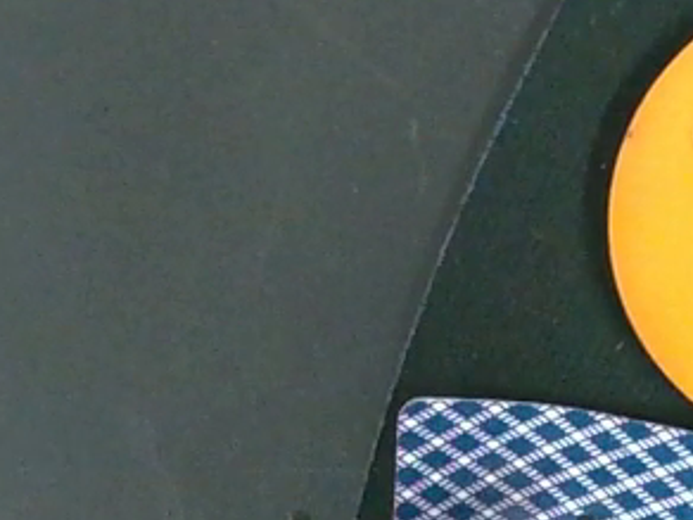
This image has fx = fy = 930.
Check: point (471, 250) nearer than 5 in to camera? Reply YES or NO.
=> YES
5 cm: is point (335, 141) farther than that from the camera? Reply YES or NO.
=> YES
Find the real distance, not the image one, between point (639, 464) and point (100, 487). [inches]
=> 3.1 in
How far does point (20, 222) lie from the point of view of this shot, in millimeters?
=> 136 mm
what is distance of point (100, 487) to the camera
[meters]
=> 0.137 m
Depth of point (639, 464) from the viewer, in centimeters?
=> 9.8 cm
